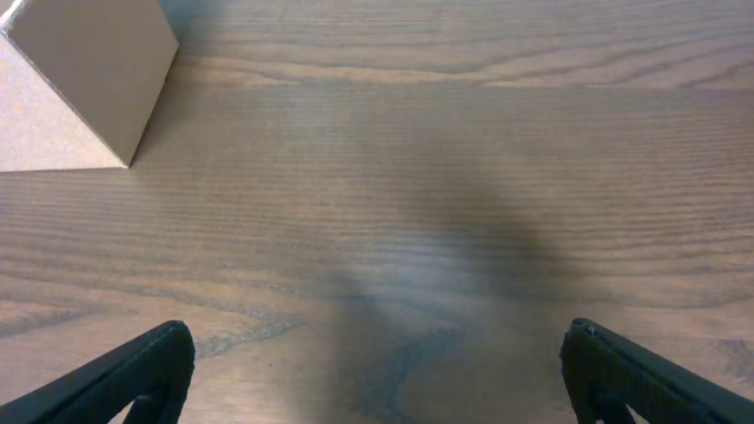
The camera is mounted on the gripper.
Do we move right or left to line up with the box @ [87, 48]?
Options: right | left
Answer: left
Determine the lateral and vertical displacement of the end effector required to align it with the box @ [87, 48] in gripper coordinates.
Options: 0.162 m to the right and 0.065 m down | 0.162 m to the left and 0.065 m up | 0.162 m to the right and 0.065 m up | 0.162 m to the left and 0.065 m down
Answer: 0.162 m to the left and 0.065 m up
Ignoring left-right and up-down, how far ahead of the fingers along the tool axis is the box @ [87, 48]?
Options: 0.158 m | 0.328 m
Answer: 0.158 m
